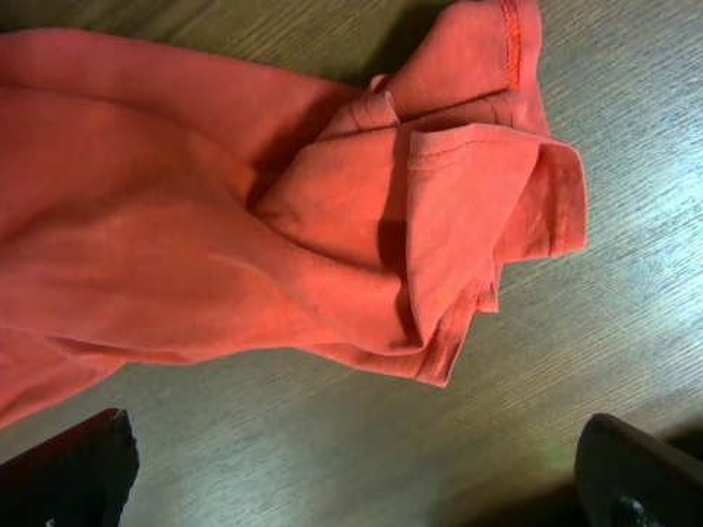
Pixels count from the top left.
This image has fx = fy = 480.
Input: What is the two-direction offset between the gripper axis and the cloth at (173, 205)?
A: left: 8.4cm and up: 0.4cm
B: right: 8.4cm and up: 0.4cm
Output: A: left: 8.4cm and up: 0.4cm
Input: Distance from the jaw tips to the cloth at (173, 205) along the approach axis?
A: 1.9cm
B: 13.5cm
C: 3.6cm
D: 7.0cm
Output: B: 13.5cm
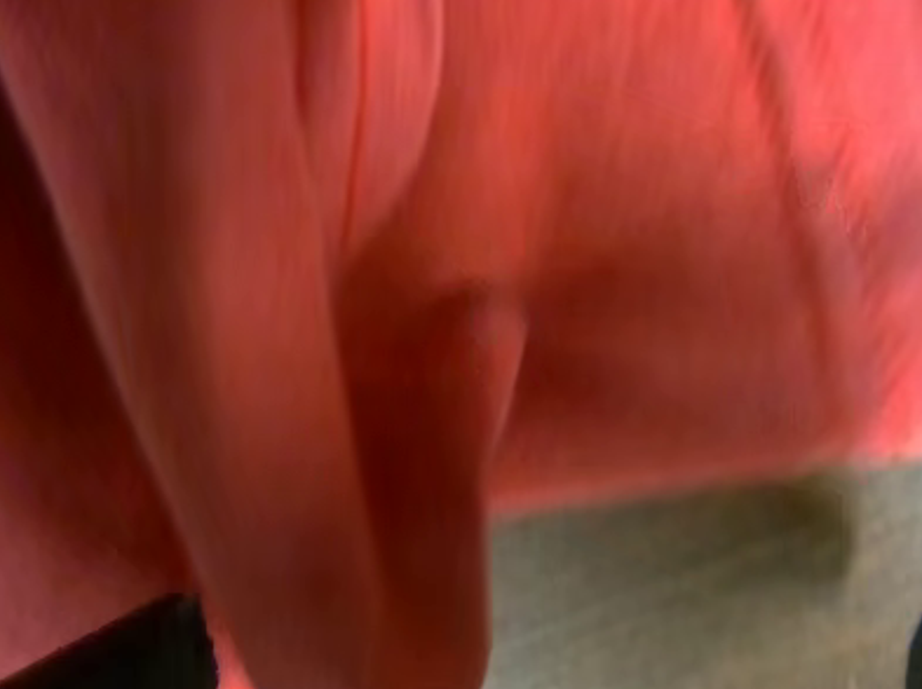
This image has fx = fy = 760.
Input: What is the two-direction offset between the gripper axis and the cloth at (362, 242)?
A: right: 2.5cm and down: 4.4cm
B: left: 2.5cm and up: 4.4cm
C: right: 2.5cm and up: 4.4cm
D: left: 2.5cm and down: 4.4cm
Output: B: left: 2.5cm and up: 4.4cm
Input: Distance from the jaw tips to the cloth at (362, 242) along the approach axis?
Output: 2.1cm.
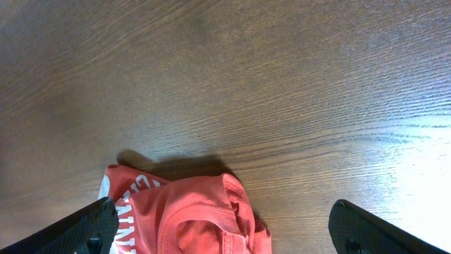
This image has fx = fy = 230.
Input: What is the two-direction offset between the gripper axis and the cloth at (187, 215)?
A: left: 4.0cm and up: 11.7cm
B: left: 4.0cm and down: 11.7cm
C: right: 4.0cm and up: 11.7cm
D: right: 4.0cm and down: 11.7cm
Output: B: left: 4.0cm and down: 11.7cm
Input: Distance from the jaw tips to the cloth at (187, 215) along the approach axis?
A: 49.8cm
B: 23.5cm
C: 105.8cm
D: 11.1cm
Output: D: 11.1cm
